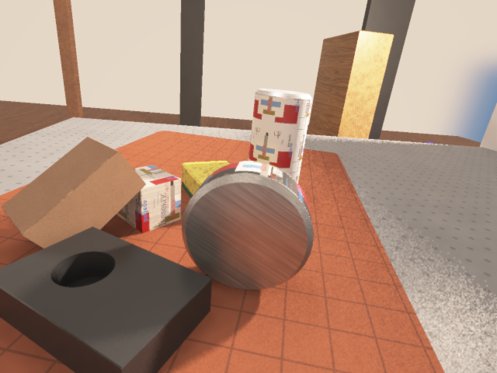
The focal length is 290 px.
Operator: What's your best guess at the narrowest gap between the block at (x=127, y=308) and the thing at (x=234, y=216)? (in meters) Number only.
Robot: 0.01
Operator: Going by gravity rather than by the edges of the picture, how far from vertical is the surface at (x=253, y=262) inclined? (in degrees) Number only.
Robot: 0
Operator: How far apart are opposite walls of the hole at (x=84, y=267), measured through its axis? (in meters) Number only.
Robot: 0.03
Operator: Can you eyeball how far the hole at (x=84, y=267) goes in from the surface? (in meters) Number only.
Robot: 0.02
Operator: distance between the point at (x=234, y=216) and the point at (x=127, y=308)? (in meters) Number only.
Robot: 0.07
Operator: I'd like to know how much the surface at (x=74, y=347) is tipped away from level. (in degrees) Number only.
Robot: 90
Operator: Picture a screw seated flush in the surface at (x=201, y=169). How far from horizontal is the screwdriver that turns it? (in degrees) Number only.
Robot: 90
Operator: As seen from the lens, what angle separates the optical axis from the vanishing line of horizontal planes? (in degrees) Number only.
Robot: 22
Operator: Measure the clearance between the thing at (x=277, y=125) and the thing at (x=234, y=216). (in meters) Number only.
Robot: 0.13
